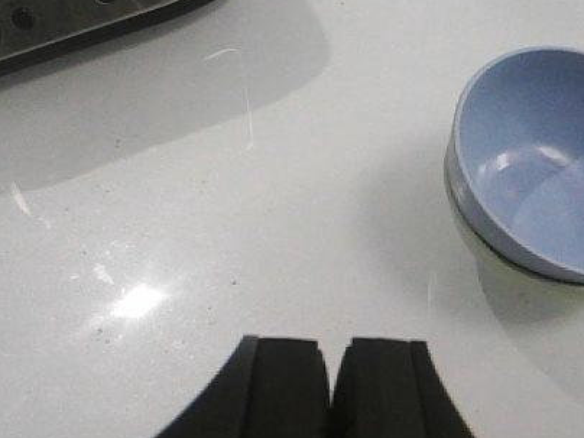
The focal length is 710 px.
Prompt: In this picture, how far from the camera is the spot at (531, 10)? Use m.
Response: 0.504

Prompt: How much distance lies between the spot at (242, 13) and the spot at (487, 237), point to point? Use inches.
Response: 11.4

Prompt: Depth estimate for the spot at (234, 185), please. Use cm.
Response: 44.8

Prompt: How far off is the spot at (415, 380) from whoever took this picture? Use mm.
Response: 101

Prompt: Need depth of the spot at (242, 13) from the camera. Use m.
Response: 0.534

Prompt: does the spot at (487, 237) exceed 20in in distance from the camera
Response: no

